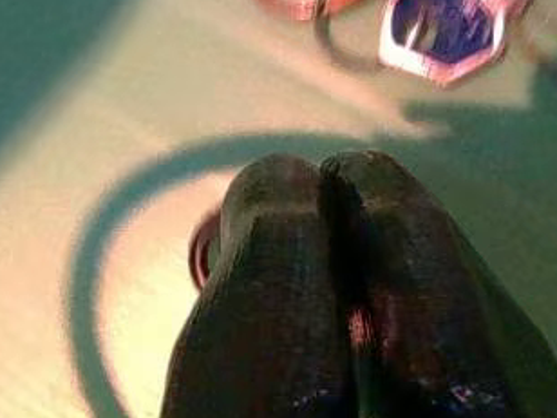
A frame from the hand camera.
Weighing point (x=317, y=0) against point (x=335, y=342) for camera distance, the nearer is point (x=335, y=342).
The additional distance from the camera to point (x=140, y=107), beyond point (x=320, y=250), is six centimetres.
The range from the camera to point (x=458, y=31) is thirteen centimetres.
